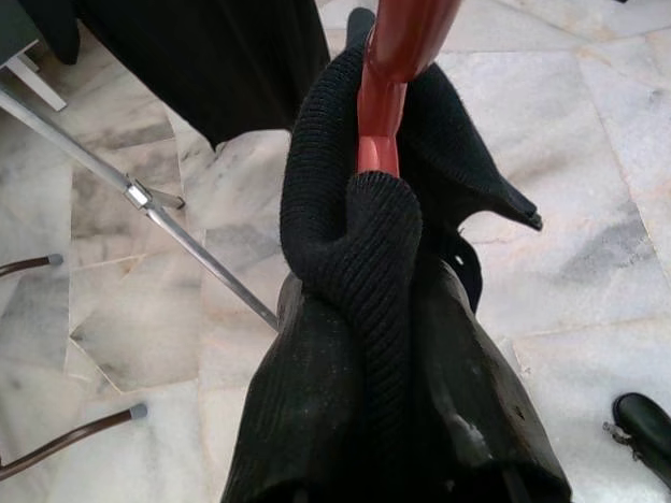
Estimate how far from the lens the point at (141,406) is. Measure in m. 0.859 meters
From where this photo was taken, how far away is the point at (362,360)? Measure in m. 0.059 meters
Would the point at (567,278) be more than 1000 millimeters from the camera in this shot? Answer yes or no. no
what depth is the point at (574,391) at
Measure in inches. 27.8 inches
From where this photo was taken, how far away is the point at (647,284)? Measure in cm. 75.1 centimeters
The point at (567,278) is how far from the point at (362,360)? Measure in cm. 83.1 centimeters
